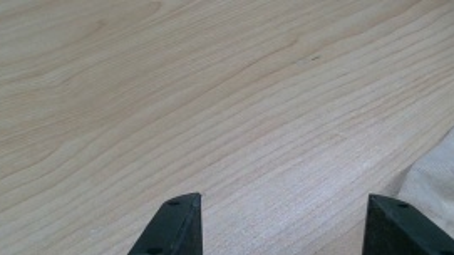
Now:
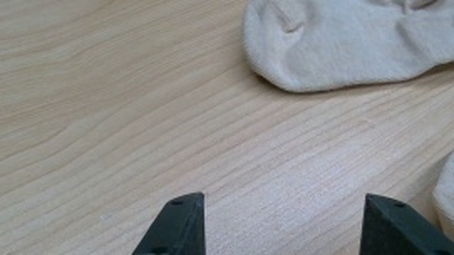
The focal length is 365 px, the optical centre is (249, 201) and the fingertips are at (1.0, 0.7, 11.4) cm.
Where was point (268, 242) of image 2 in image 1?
[247, 249]
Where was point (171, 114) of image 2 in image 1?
[156, 133]
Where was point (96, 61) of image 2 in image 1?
[85, 85]
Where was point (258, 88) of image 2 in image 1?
[237, 106]
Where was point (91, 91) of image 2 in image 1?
[81, 113]
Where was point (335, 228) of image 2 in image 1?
[310, 235]
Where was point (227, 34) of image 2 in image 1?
[208, 56]
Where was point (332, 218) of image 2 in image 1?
[307, 226]
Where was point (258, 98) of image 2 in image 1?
[238, 115]
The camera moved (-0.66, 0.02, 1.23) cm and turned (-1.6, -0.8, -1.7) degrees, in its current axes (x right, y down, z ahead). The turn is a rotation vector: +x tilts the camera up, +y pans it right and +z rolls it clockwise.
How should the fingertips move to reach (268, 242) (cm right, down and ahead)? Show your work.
Same point in image 1: (247, 249)
Lens distortion: small
With the camera's turn undone = (247, 249) rotated by (1.6, 0.8, 1.7) degrees = (251, 239)
Shift in x = 251 − 268 = -17 px
Pixels from centre = 251 − 249 = 2 px
Depth = (focal length × move right − pixels from centre × move ahead) / shift = (365 × (-0.66) − 2 × 1.23) / (-17) = (-240.9 − 2.46) / (-17) = -243.36 / (-17) = 14.3 cm
Right of the camera = (x − centre x) × depth / focal length = (268 − 249) × 14.3 / 365 = 0.7 cm
Down from the camera = (y − centre y) × depth / focal length = (242 − 201) × 14.3 / 365 = 1.6 cm
From the fingertips = (right, down, depth) − fingertips = (0.7, 1.6, 14.3) − (1.0, 0.7, 11.4) = (-0.3, 0.9, 2.9) cm
Is that point where the fingertips would close? no
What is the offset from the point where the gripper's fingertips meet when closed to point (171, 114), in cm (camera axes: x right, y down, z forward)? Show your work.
Same point in image 1: (156, 133)
Lens distortion: small
With the camera's turn undone = (156, 133) rotated by (1.6, 0.8, 1.7) degrees = (163, 120)
Shift in x = 163 − 171 = -8 px, too small to triangulate
Estimated depth ≈ 17.7 cm
Right of the camera = (x − centre x) × depth / focal length = (171 − 249) × 17.7 / 365 = -3.8 cm
Down from the camera = (y − centre y) × depth / focal length = (114 − 201) × 17.7 / 365 = -4.2 cm
From the fingertips = (right, down, depth) − fingertips = (-3.8, -4.2, 17.7) − (1.0, 0.7, 11.4) = (-4.8, -4.9, 6.3) cm
Is that point where the fingertips would close? no
